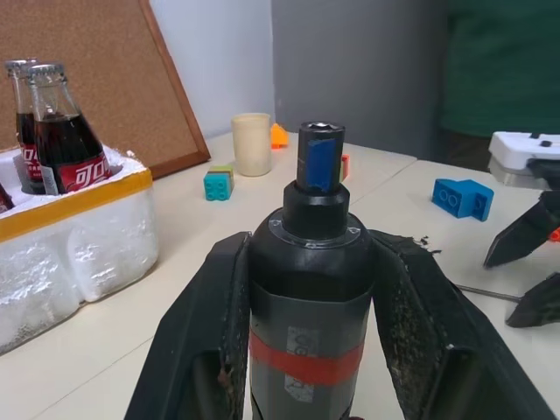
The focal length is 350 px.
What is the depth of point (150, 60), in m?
0.551
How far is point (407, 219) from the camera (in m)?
0.402
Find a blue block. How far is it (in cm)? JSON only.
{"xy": [464, 199], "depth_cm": 38.9}
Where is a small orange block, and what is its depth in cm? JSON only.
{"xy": [278, 135], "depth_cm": 66.2}
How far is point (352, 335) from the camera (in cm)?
8.8
